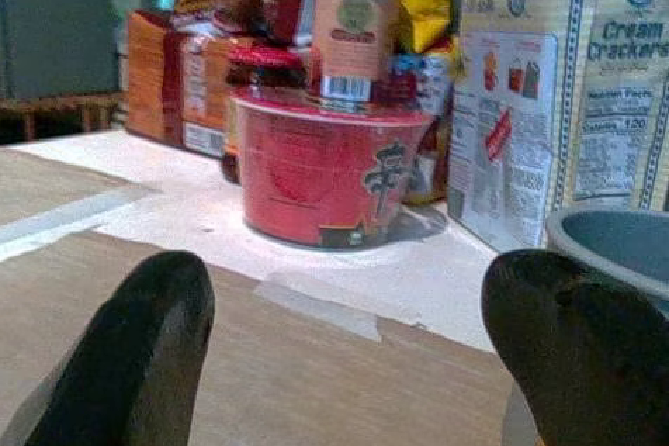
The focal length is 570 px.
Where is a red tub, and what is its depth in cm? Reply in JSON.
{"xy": [323, 170], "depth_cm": 33.0}
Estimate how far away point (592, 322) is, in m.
0.074
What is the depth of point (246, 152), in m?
0.360
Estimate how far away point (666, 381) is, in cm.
6.4
